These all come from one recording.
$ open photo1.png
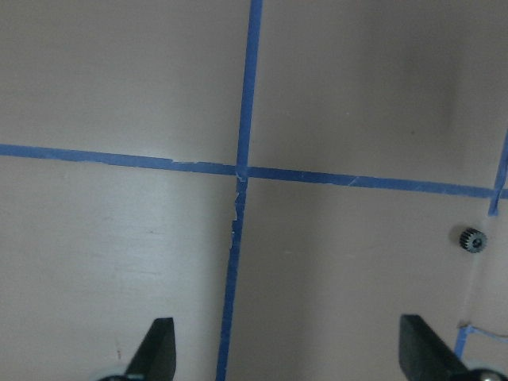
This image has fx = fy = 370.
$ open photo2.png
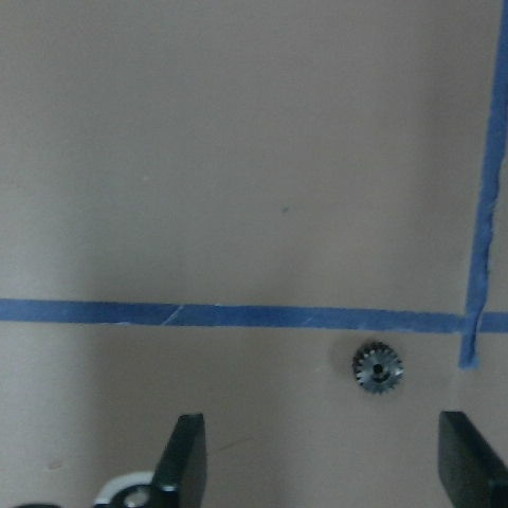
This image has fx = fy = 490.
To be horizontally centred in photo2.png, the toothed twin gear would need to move left.
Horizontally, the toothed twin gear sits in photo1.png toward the right.
